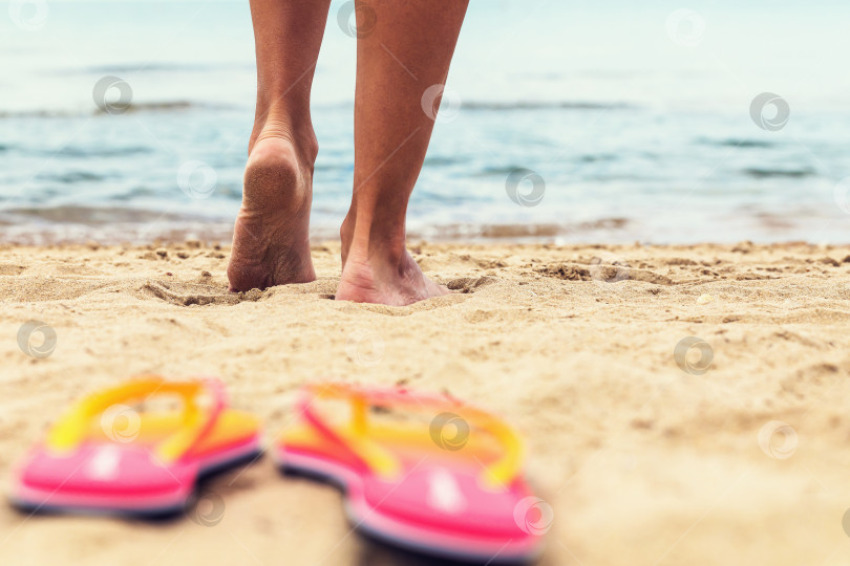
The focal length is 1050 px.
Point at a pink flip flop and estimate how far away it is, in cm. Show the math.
Location: (134, 452)
Edge pixels: (13, 487), (254, 418)
Size in pixels = sqrt((254 - 13)**2 + (487 - 418)**2) = 251 px
True size ~ 17.6 cm
Depth = focal length * true size / size in pixels = 1050 * 17.6 / 251 = 73.6 cm
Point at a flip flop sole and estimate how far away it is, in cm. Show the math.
Location: (131, 502)
Edge pixels: (14, 506), (261, 452)
Size in pixels = sqrt((261 - 14)**2 + (506 - 452)**2) = 253 px
True size ~ 16.9 cm
Depth = focal length * true size / size in pixels = 1050 * 16.9 / 253 = 70.1 cm
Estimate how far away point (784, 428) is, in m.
0.815
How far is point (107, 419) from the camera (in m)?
0.776
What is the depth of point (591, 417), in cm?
81.7
